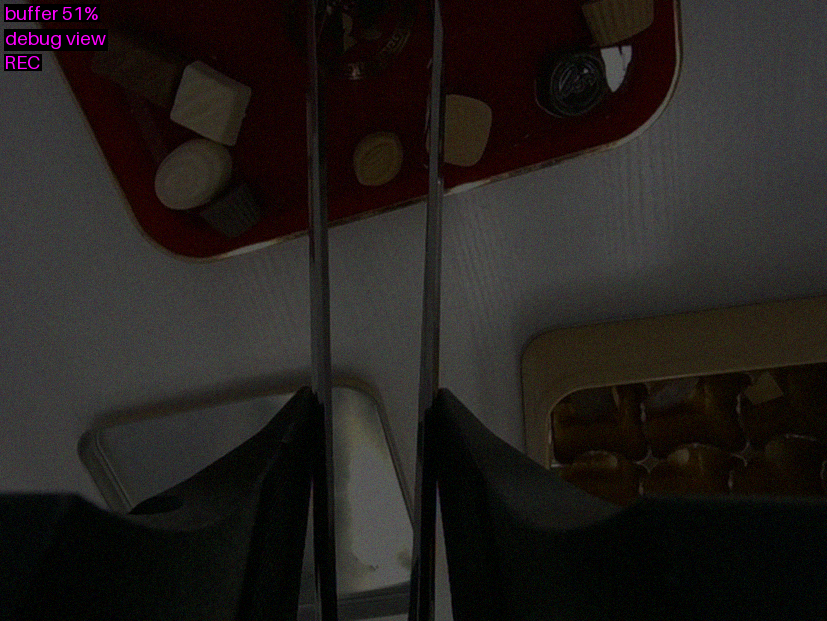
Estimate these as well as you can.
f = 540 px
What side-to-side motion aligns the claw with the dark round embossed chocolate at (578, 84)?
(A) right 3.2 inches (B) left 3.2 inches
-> (A) right 3.2 inches
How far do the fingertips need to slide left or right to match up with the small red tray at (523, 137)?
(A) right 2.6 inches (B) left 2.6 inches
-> (A) right 2.6 inches
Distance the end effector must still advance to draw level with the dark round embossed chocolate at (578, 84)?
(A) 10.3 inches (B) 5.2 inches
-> (B) 5.2 inches
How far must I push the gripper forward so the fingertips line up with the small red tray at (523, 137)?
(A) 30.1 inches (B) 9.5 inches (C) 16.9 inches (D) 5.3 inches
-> (D) 5.3 inches
